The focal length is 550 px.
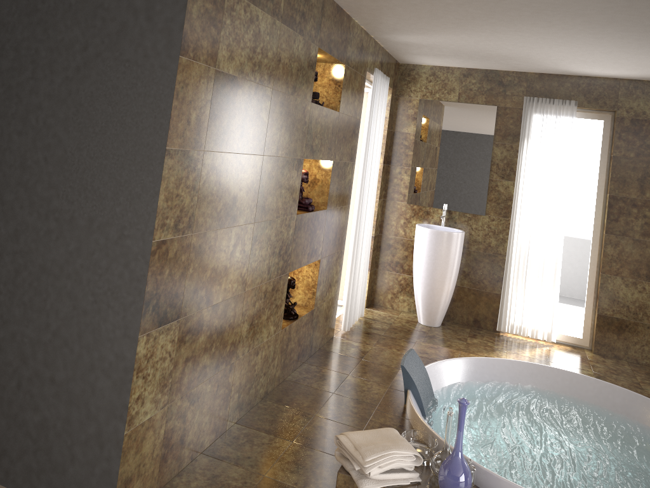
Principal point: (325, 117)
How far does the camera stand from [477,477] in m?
2.41

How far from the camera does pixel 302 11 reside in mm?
3200

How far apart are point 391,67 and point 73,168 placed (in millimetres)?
3661

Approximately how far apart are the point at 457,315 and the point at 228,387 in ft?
10.3

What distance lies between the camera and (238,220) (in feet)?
8.93

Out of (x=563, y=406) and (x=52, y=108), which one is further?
(x=563, y=406)

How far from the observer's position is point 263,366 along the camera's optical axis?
10.5 ft

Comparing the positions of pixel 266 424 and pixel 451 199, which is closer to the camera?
pixel 266 424

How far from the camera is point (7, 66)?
7.92 feet

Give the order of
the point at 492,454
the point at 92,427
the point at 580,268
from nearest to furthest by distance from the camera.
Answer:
the point at 92,427
the point at 492,454
the point at 580,268

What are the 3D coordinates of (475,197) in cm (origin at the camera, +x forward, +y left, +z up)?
(536, -147, -78)

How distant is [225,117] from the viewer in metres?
2.49

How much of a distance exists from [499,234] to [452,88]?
149 cm

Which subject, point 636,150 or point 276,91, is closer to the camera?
point 276,91

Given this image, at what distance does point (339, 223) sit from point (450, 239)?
1272 mm

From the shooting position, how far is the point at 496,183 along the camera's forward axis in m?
5.32

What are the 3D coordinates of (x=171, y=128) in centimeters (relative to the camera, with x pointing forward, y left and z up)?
(212, 59, -4)

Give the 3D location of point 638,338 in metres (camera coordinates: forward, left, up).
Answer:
(4.81, -2.75, -1.93)

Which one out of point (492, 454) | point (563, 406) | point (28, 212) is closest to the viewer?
point (28, 212)

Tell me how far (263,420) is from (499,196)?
321cm

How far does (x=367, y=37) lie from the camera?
14.8 ft

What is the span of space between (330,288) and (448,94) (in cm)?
236

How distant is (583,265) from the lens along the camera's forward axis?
7305 millimetres
